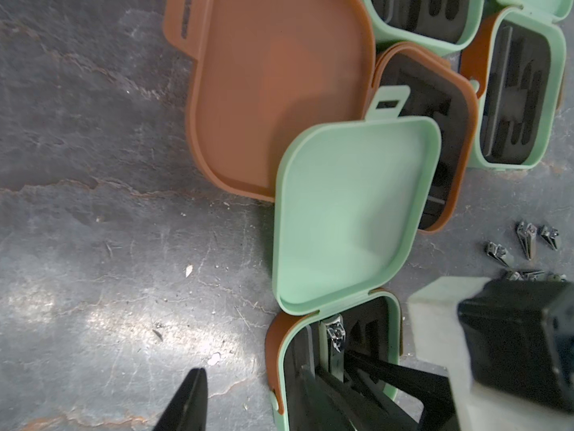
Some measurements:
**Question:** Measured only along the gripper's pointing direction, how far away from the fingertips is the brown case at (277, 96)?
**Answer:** 82 mm

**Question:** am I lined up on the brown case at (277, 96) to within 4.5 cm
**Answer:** no

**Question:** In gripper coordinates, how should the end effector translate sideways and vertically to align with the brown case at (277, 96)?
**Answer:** right by 14 mm and up by 85 mm

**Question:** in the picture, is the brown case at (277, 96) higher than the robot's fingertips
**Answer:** yes

